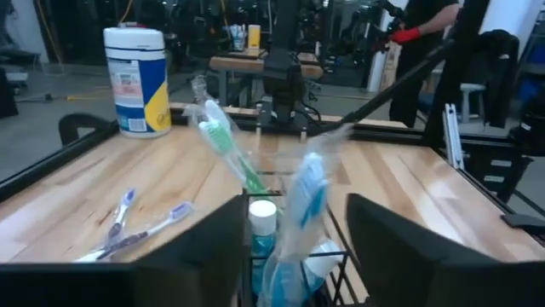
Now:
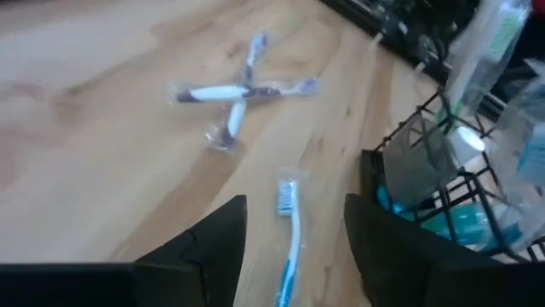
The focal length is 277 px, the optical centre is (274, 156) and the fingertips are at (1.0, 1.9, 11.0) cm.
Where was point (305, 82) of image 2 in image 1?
[175, 209]
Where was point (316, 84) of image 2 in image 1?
[187, 206]
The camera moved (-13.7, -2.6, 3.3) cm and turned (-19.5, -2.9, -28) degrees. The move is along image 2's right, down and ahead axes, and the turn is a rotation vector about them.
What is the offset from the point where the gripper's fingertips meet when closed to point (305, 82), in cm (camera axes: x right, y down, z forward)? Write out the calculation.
In image 1: (175, 209)
Lens distortion: small
Corrected for the turn = (175, 209) rotated by (19.5, 2.9, 28) degrees = (198, 68)
Shift in x = 198 - 305 = -107 px
Pixels from centre = 198 - 274 = -76 px
Depth = (focal length · move right - pixels from centre · move ahead) / shift = (277 · (-13.7) - (-76) · 3.3) / (-107) = (-3794.9 - (-250.8)) / (-107) = -3544.1 / (-107) = 33.1 cm
Right of the camera = (x - centre x) · depth / focal length = (305 - 274) · 33.1 / 277 = 3.7 cm
Down from the camera = (y - centre y) · depth / focal length = (82 - 156) · 33.1 / 277 = -8.8 cm
From the fingertips = (right, down, depth) - fingertips = (3.7, -8.8, 33.1) - (1.0, 1.9, 11.0) = (2.7, -10.7, 22.1) cm
Would the fingertips close on that exact spot? no
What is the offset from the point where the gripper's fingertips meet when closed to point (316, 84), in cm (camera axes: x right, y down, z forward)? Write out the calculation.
In image 1: (187, 206)
Lens distortion: small
Corrected for the turn = (187, 206) rotated by (19.5, 2.9, 28) degrees = (210, 71)
Shift in x = 210 - 316 = -106 px
Pixels from centre = 210 - 274 = -64 px
Depth = (focal length · move right - pixels from centre · move ahead) / shift = (277 · (-13.7) - (-64) · 3.3) / (-106) = (-3794.9 - (-211.2)) / (-106) = -3583.7 / (-106) = 33.8 cm
Right of the camera = (x - centre x) · depth / focal length = (316 - 274) · 33.8 / 277 = 5.1 cm
Down from the camera = (y - centre y) · depth / focal length = (84 - 156) · 33.8 / 277 = -8.8 cm
From the fingertips = (right, down, depth) - fingertips = (5.1, -8.8, 33.8) - (1.0, 1.9, 11.0) = (4.1, -10.7, 22.8) cm
Would the fingertips close on that exact spot? no
